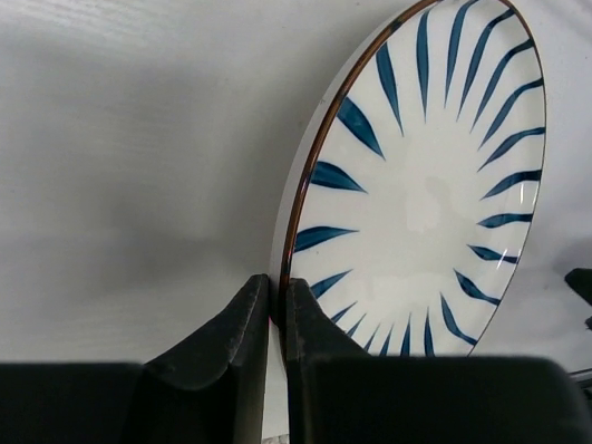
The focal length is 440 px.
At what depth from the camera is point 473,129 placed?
227 millimetres

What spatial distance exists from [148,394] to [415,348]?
0.730 feet

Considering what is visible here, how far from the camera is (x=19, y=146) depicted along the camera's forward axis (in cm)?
13.9

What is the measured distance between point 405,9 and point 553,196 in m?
0.195

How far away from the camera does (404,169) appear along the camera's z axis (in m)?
0.211

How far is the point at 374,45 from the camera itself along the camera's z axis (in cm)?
16.1

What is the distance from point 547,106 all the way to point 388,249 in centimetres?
13.9

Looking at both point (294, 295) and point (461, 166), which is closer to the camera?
point (294, 295)

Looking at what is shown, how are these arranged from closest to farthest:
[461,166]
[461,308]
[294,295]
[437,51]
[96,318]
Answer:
1. [294,295]
2. [96,318]
3. [437,51]
4. [461,166]
5. [461,308]

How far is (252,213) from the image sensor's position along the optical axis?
18.9 centimetres

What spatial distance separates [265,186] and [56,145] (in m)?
0.080

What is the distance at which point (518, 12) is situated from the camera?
205 mm

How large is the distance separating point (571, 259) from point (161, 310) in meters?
0.317

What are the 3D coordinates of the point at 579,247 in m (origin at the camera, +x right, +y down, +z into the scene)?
(0.224, 0.020, 0.340)

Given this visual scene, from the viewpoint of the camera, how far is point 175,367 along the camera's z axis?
7.3 cm

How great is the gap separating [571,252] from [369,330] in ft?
0.701

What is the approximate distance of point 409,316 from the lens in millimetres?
238

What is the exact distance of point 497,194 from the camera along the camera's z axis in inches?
10.01

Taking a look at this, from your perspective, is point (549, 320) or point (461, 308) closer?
point (461, 308)

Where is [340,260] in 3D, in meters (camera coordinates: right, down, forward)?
(0.020, 0.018, 0.200)

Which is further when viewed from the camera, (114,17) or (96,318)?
(96,318)

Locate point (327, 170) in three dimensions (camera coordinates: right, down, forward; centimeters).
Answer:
(1.2, -2.1, 17.5)

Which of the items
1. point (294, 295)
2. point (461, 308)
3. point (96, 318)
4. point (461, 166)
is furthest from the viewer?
point (461, 308)
